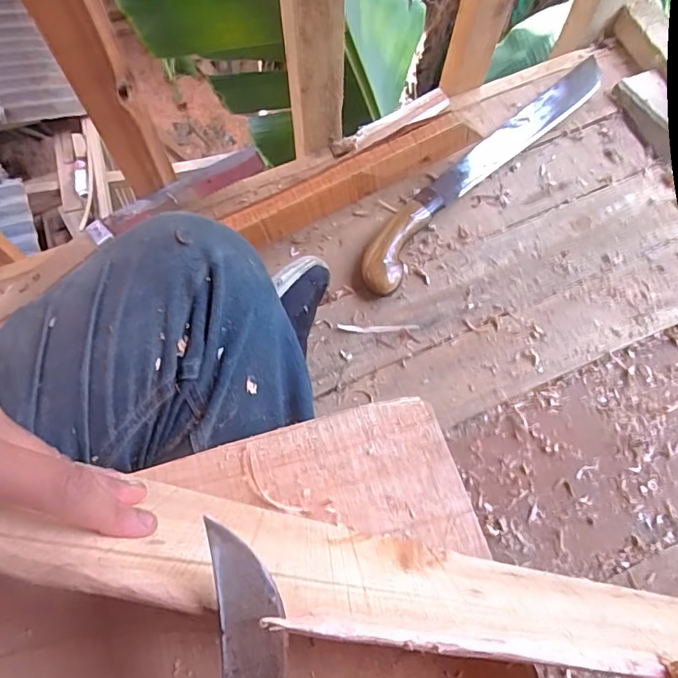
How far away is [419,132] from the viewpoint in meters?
0.536

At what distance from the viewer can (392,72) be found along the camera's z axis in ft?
3.753

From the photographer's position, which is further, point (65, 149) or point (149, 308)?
point (65, 149)

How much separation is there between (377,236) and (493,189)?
0.159 m

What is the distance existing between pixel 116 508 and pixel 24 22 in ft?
7.405

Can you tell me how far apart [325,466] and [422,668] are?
5.14 inches

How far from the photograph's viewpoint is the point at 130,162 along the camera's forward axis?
50.8 centimetres

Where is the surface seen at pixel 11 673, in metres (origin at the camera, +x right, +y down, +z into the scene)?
(-0.173, 0.177, 0.269)

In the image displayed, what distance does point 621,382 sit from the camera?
537 millimetres

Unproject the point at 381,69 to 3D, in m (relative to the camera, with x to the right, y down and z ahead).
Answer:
(0.093, -0.598, 1.127)

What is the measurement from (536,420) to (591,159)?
34.1 cm

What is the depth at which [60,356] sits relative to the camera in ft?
1.055

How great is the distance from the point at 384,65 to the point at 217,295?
0.999m

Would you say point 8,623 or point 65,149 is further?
point 65,149

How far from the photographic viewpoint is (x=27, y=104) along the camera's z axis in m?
1.626

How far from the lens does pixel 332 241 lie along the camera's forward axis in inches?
23.17

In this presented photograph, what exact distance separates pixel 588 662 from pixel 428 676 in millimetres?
117

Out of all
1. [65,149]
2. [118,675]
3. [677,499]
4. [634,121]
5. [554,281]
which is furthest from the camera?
[65,149]

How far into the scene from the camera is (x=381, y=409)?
0.345 metres

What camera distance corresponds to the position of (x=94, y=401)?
0.312 m

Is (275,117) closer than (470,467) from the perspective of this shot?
No

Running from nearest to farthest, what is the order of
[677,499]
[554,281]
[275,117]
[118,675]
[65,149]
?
[118,675], [677,499], [554,281], [275,117], [65,149]

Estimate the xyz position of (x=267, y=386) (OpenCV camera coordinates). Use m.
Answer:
(-0.050, 0.033, 0.354)
